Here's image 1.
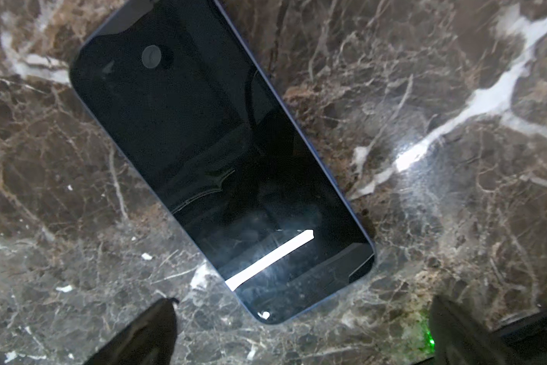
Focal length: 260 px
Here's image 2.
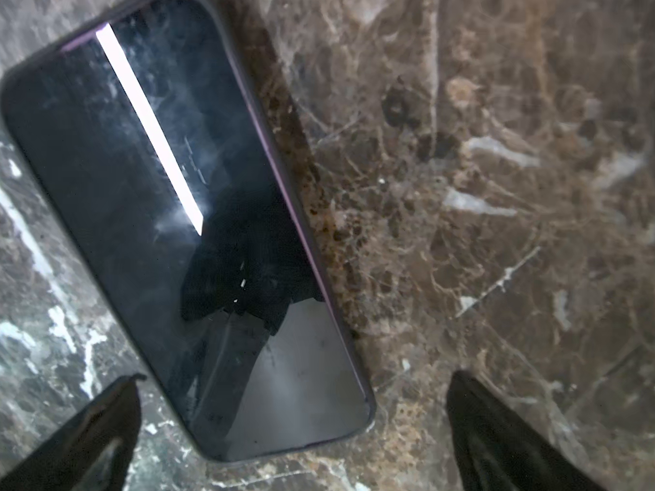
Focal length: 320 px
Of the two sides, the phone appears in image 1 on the left.
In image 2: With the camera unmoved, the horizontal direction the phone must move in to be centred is right.
